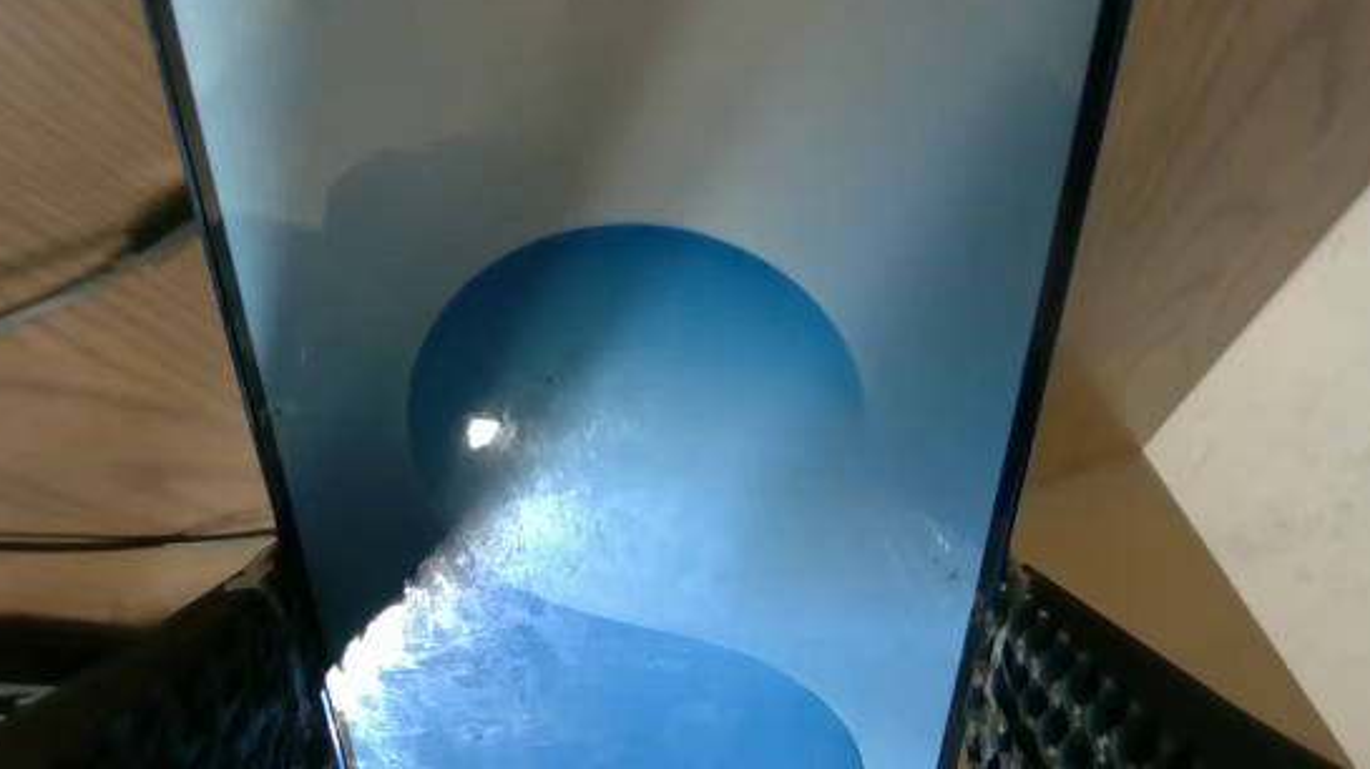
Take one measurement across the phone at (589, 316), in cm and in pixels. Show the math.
Actual span ≈ 7.4 cm
Endpoints: (224, 316), (1057, 316)
Span in the image = 1057 - 224 = 833 px
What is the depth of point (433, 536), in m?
0.082
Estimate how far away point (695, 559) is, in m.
0.081
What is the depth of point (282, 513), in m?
0.083
